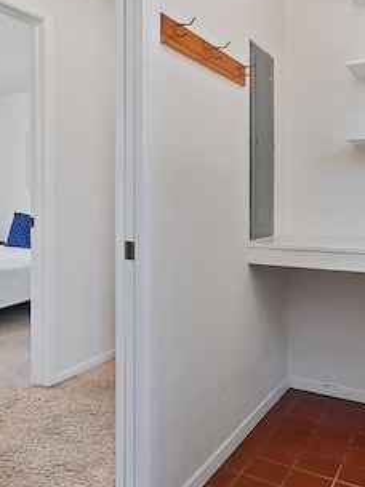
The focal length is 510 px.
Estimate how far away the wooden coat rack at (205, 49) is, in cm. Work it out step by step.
Opposite edges: (160, 26), (247, 73)
Actual size ≈ 39.4 cm
Size in pixels = √((247 − 160)² + (73 − 26)²) = 99 px
Depth = focal length × actual size / size in pixels = 510 × 39.4 / 99 = 203.0 cm
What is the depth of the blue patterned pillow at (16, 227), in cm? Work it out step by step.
Opposite edges: (18, 211), (18, 247)
Actual size ≈ 40.0 cm
Size in pixels = 247 − 211 = 36 px
Depth = focal length × actual size / size in pixels = 510 × 40.0 / 36 = 566.7 cm
